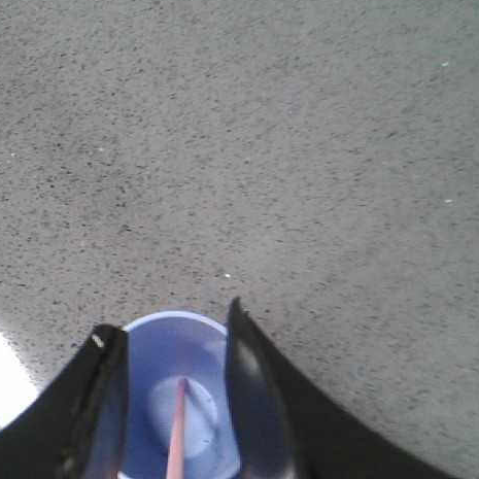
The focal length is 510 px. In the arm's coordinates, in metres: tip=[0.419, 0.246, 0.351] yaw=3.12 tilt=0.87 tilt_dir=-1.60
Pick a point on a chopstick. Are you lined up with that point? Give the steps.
Chopstick: pixel (177, 429)
Where the gripper would land if it went straight down: (176, 438)
Offset right in the picture: about 0.001 m
Offset up in the picture: about 0.006 m
Picture right, in the arm's axes = (cos(yaw), sin(yaw)) = (cos(3.12), sin(3.12)) = (-1.000, 0.022)
Picture up, in the arm's axes = (-sin(yaw), cos(yaw)) = (-0.022, -1.000)
Move = offset right * picture right + offset up * picture up = 0.001 * (-1.000, 0.022) + 0.006 * (-0.022, -1.000) = (-0.001, -0.006) m
Goal = tip + move = (0.419, 0.246) + (-0.001, -0.006) = (0.418, 0.240) m
Length of the move = sqrt((-0.001)^2 + (-0.006)^2) = 0.006 m
Lined up (within 0.02 m)? 0.006 < 0.02, so yes
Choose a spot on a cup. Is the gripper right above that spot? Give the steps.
Cup: pixel (148, 380)
Where the gripper would land if it went straight down: (176, 438)
Offset right in the picture: about -0.016 m
Offset up in the picture: about 0.036 m
Picture right, in the arm's axes = (cos(yaw), sin(yaw)) = (cos(3.12), sin(3.12)) = (-1.000, 0.022)
Picture up, in the arm's axes = (-sin(yaw), cos(yaw)) = (-0.022, -1.000)
Move = offset right * picture right + offset up * picture up = -0.016 * (-1.000, 0.022) + 0.036 * (-0.022, -1.000) = (0.015, -0.036) m
Goal = tip + move = (0.419, 0.246) + (0.015, -0.036) = (0.434, 0.210) m
Length of the move = sqrt(0.015^2 + (-0.036)^2) = 0.039 m
Lined up (within 0.02 m)? 0.039 >= 0.02, so no
